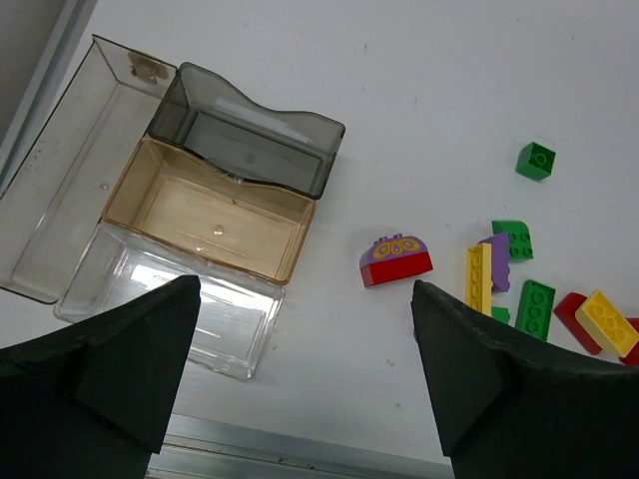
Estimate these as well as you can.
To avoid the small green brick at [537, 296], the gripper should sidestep left.
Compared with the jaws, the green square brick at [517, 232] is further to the right in the image.
